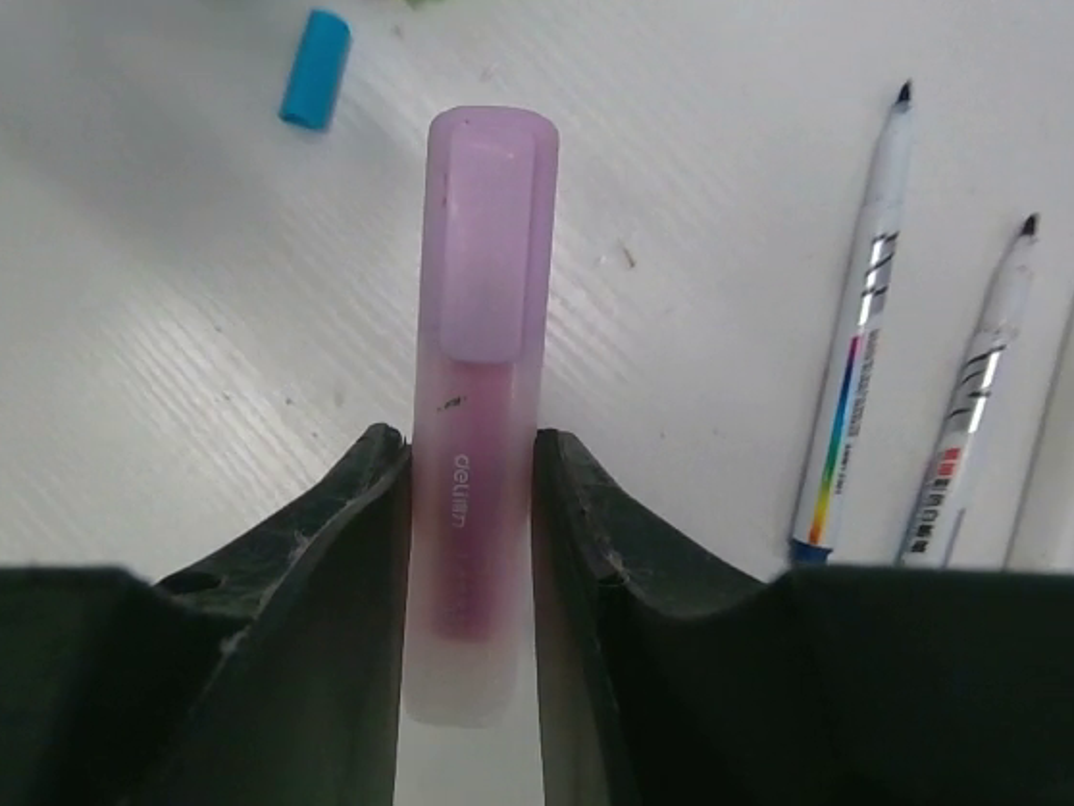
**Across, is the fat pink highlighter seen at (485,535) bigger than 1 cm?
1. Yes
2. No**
1

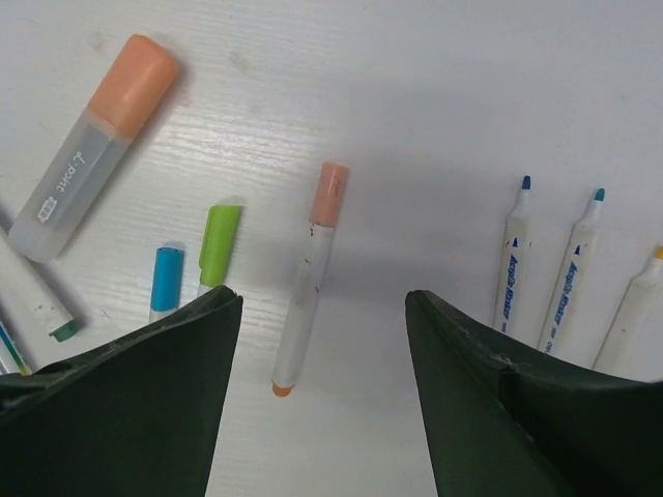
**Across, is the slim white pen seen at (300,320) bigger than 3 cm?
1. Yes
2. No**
2

